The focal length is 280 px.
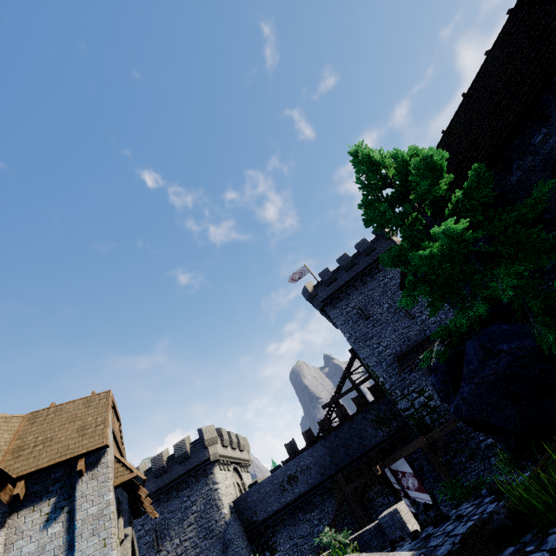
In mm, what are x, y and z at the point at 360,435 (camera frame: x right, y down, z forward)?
(7272, 13967, 24625)

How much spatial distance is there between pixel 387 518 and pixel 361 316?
17783mm

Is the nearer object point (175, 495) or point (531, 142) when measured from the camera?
point (531, 142)

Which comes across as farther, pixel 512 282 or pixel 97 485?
pixel 97 485

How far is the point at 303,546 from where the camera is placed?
2291 cm

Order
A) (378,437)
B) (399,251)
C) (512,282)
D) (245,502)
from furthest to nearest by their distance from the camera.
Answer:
(245,502), (378,437), (399,251), (512,282)

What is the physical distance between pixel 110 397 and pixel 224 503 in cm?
1979

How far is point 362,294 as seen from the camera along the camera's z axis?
2833 cm

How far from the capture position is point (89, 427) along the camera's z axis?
10469 mm

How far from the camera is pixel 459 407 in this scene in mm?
6645

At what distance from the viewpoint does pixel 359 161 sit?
32.1 ft

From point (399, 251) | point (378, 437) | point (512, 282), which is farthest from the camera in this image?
point (378, 437)

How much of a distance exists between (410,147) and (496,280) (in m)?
4.87

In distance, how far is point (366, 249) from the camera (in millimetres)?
29266

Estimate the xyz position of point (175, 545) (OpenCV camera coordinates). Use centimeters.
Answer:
(-883, 2311, 2405)

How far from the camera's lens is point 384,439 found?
2378cm

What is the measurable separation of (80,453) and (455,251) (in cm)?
1277

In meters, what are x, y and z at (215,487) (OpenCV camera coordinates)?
(-5.75, 19.43, 25.75)

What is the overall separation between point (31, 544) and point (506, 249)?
14.9 metres

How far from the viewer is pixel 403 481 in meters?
18.5

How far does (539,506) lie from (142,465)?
112 ft

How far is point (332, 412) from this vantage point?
2927cm

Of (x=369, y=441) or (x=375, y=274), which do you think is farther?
(x=375, y=274)
